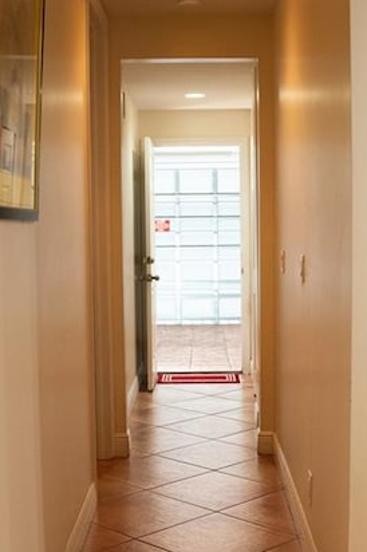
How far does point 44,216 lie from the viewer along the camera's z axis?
3.03 meters

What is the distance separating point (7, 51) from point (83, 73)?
6.01 ft

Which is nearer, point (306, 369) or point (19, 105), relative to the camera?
point (19, 105)

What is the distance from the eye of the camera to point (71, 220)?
12.2ft

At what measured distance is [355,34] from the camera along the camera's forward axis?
256 centimetres

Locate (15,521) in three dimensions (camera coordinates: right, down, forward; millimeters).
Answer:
(-464, 679, 2445)

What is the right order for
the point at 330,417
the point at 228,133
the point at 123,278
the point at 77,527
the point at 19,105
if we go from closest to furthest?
1. the point at 19,105
2. the point at 330,417
3. the point at 77,527
4. the point at 123,278
5. the point at 228,133

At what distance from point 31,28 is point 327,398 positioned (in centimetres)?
159

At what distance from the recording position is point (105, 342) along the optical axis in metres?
5.15

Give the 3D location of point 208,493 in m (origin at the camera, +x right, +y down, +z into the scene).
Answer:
(0.13, 1.12, 4.55)

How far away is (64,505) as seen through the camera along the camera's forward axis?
336 cm

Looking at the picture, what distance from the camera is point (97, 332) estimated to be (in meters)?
5.15

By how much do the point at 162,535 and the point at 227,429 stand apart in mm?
2109

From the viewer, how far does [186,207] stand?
12.1m

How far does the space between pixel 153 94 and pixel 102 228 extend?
2777mm

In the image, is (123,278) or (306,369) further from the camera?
(123,278)

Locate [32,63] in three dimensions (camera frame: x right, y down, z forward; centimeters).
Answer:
(-44, -62, 262)

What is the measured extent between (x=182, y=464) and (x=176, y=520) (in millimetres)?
983

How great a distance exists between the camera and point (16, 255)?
8.31 ft

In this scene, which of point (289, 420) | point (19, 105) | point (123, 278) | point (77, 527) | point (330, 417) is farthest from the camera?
point (123, 278)

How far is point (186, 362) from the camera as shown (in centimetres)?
918

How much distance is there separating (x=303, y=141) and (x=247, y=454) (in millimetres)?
2289

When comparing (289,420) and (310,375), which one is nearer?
(310,375)
